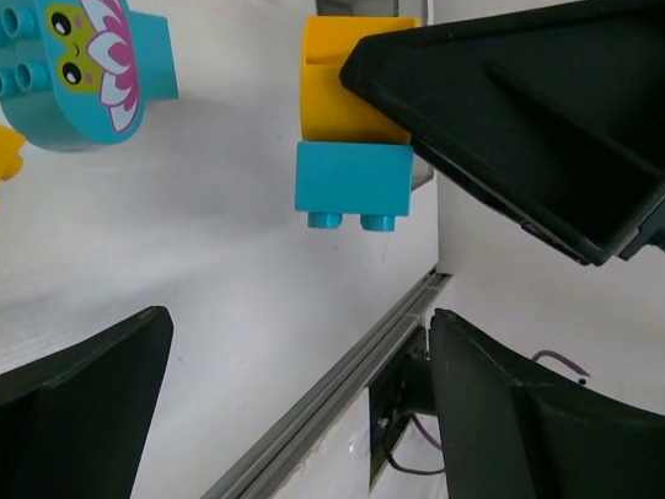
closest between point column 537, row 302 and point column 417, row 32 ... Point column 417, row 32.
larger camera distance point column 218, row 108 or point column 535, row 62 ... Point column 218, row 108.
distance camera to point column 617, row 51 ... 12 centimeters.
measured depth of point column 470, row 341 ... 11 centimeters.
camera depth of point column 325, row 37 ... 14 centimeters.
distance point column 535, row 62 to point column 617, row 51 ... 2 centimeters.
